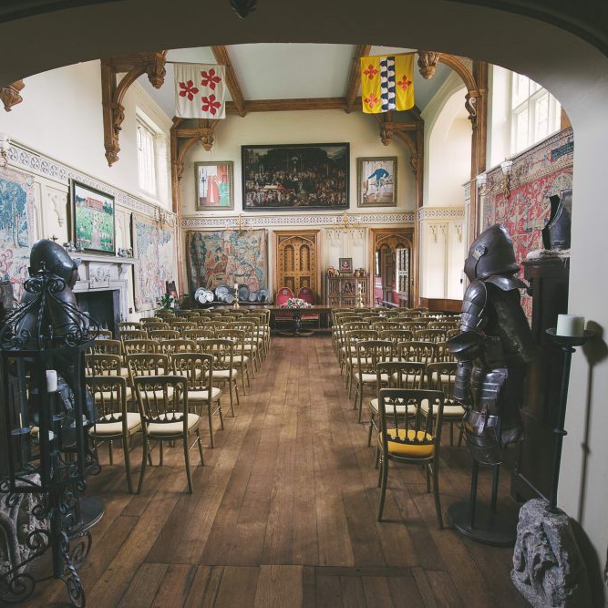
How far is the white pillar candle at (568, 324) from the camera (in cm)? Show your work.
Edges: (556, 325), (585, 325)
True span: about 13.9 cm
Span in the image = 585 - 556 = 29 px
Focal length: about 380 px
Depth = focal length * true span / span in the image = 380 * 13.9 / 29 = 182.1 cm
